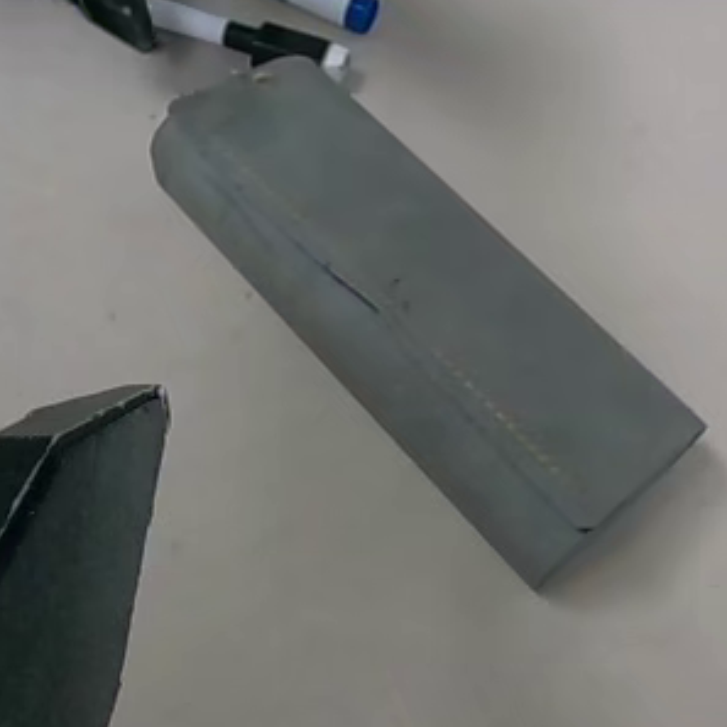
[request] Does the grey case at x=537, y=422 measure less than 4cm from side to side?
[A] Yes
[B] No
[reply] B
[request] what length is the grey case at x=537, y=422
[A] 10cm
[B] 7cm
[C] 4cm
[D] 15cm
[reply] D
